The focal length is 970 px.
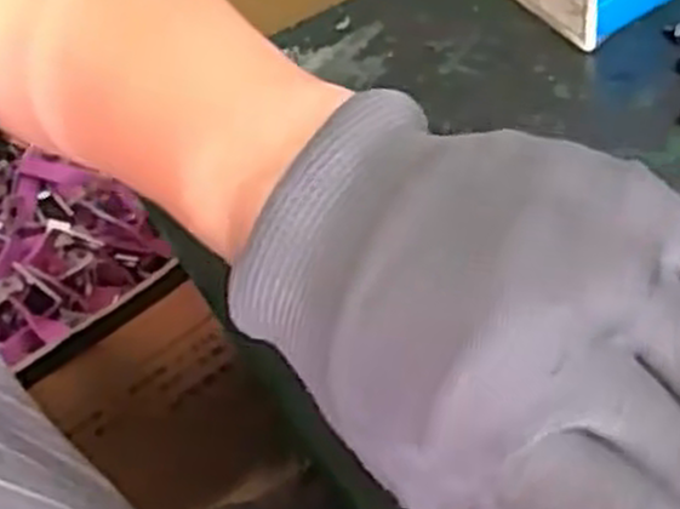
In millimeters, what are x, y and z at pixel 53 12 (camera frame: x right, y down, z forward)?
(-76, -65, 277)

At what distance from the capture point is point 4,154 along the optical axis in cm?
75.0

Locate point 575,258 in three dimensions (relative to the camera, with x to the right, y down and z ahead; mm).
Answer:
(46, 1, 185)

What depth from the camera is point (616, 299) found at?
0.182 m

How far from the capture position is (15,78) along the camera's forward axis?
0.296 meters

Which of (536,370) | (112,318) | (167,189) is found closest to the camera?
(536,370)

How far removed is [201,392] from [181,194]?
38.9cm

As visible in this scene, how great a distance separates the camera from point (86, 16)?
27.0 cm

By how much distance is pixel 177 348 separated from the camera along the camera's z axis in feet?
1.928

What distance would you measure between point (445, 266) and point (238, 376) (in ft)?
1.476

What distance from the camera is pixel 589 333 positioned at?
0.587 feet

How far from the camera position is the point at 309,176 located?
0.221 metres

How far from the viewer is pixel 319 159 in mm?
223

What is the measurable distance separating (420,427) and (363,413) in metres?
0.019

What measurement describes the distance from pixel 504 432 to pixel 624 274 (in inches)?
1.57

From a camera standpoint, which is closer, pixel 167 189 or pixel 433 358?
pixel 433 358

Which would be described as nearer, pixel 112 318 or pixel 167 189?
pixel 167 189

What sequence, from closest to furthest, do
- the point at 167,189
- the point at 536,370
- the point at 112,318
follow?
the point at 536,370 < the point at 167,189 < the point at 112,318

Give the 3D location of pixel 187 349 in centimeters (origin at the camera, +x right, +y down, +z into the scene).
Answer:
(-8.8, 5.6, 59.3)

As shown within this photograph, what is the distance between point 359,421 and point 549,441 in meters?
0.048

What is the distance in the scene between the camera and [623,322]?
0.182 meters

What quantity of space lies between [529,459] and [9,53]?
0.200 m
